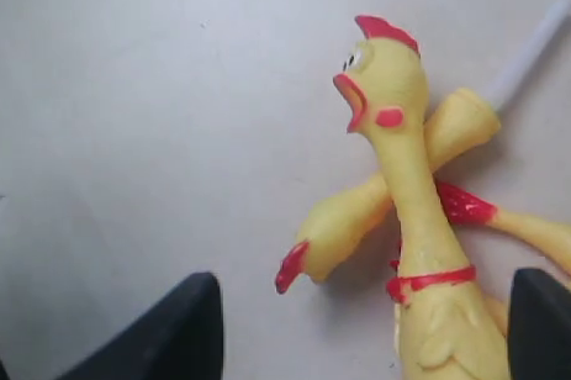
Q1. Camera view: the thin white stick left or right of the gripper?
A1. right

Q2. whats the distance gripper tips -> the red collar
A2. 216 mm

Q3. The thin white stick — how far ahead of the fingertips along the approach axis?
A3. 293 mm

